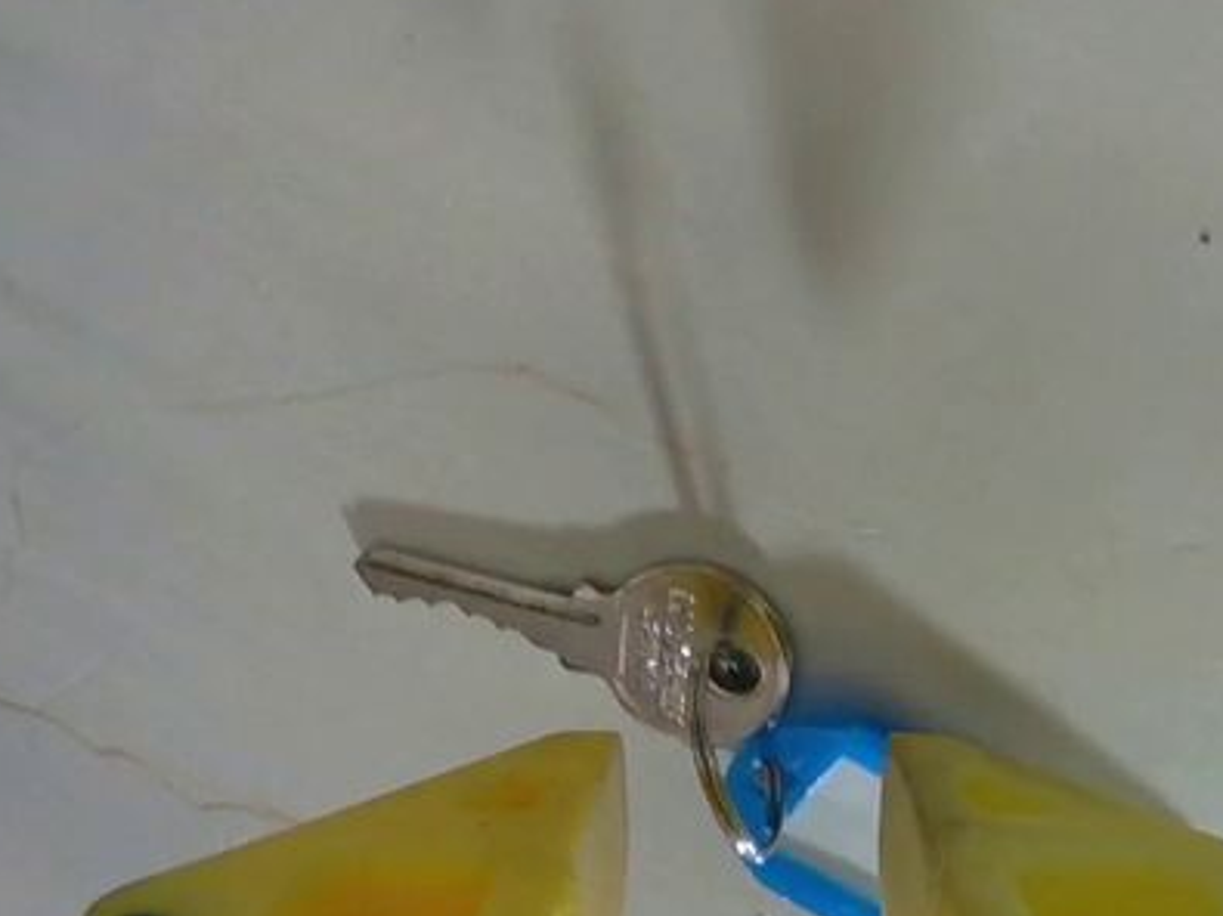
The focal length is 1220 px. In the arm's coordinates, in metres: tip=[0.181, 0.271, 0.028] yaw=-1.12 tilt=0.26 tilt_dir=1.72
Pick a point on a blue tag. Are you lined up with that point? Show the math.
Blue tag: pixel (809, 750)
Going straight down, the gripper lands at: (792, 682)
Error right in the picture: about 0.001 m
Error up in the picture: about -0.007 m
Picture right, in the arm's axes = (cos(yaw), sin(yaw)) = (cos(-1.12), sin(-1.12)) = (0.436, -0.900)
Picture up, in the arm's axes = (-sin(yaw), cos(yaw)) = (0.900, 0.436)
Move = error right * picture right + error up * picture up = 0.001 * (0.436, -0.900) + (-0.007) * (0.900, 0.436) = (-0.006, -0.004) m
Target = tip + move = (0.181, 0.271) + (-0.006, -0.004) = (0.175, 0.267) m
Length of the move = sqrt((-0.006)^2 + (-0.004)^2) = 0.007 m
Lined up (within 0.02 m)? 0.007 < 0.02, so yes
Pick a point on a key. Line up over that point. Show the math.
Key: pixel (642, 635)
Going straight down, the gripper lands at: (792, 682)
Error right in the picture: about -0.015 m
Error up in the picture: about 0.002 m
Picture right, in the arm's axes = (cos(yaw), sin(yaw)) = (cos(-1.12), sin(-1.12)) = (0.436, -0.900)
Picture up, in the arm's axes = (-sin(yaw), cos(yaw)) = (0.900, 0.436)
Move = error right * picture right + error up * picture up = -0.015 * (0.436, -0.900) + 0.002 * (0.900, 0.436) = (-0.005, 0.014) m
Target = tip + move = (0.181, 0.271) + (-0.005, 0.014) = (0.176, 0.285) m
Length of the move = sqrt((-0.005)^2 + 0.014^2) = 0.015 m
Lined up already (within 0.02 m)? 0.015 < 0.02, so yes
